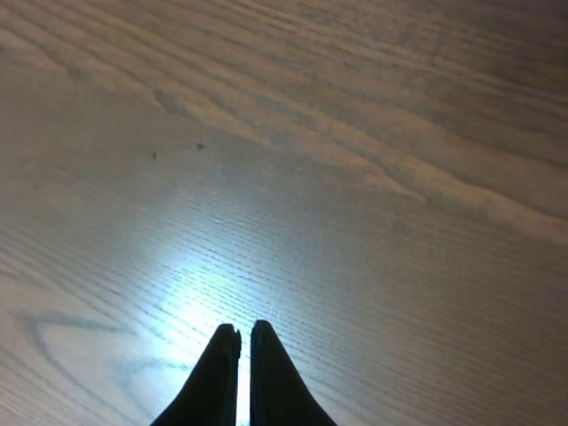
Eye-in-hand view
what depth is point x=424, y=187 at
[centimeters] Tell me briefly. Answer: Point x=424, y=187 has a depth from the camera of 26.8 centimeters.
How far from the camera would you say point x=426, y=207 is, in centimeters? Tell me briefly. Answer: Measured from the camera, point x=426, y=207 is 26.9 centimeters away.
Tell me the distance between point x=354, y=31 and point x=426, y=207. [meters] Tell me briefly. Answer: In the real scene, point x=354, y=31 and point x=426, y=207 are separated by 0.128 meters, point to point.
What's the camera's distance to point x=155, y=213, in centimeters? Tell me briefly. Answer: Point x=155, y=213 is at a depth of 29.4 centimeters.
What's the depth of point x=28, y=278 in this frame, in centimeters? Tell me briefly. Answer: Point x=28, y=278 has a depth from the camera of 31.6 centimeters.
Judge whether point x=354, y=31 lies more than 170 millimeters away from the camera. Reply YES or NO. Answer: YES
